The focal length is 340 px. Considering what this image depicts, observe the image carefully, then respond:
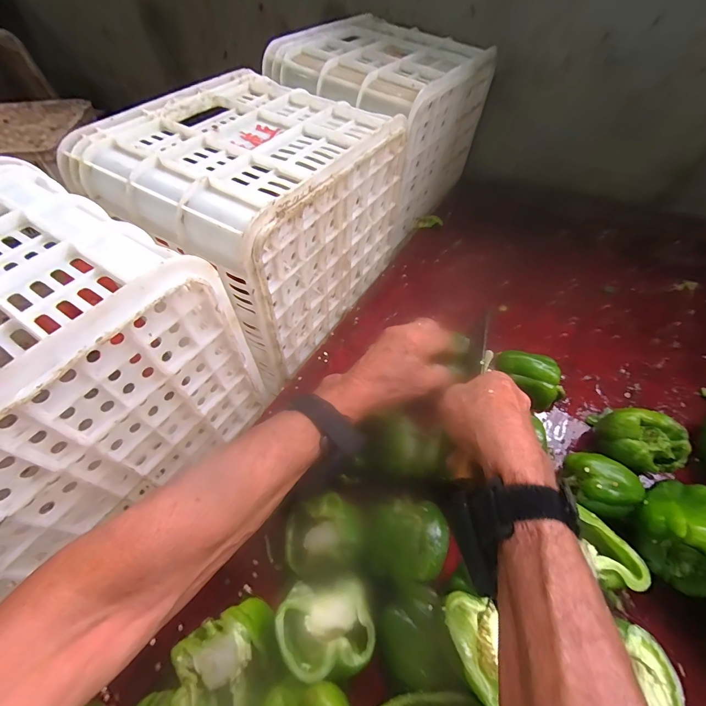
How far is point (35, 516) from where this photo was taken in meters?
0.266

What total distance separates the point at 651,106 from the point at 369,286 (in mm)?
583

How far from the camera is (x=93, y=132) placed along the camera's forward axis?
1.317 feet

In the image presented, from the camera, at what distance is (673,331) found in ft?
1.666

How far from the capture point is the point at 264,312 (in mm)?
393

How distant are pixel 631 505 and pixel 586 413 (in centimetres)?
12.9

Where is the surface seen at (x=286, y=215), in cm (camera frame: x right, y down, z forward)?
(-6.8, -13.9, 34.5)

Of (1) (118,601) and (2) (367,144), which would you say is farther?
(2) (367,144)

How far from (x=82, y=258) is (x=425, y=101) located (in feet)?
1.610

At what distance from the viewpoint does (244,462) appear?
0.248 meters

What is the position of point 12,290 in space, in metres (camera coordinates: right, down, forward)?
(-0.259, -0.048, 0.260)

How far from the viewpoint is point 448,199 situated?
729mm

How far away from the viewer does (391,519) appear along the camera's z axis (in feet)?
1.068

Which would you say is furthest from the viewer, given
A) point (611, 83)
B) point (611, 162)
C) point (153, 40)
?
point (153, 40)

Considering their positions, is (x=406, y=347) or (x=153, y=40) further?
(x=153, y=40)

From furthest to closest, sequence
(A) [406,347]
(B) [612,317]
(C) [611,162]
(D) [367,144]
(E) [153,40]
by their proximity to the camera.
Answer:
(E) [153,40]
(C) [611,162]
(B) [612,317]
(D) [367,144]
(A) [406,347]

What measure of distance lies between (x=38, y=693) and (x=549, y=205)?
2.889 ft

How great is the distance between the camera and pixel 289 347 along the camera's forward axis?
48.7cm

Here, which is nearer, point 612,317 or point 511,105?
point 612,317

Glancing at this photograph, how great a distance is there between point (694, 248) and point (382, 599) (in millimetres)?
759

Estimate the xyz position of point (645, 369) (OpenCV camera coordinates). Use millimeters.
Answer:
(404, 23, 471)

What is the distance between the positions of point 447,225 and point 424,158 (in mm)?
137

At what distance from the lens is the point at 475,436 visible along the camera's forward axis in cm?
25.7
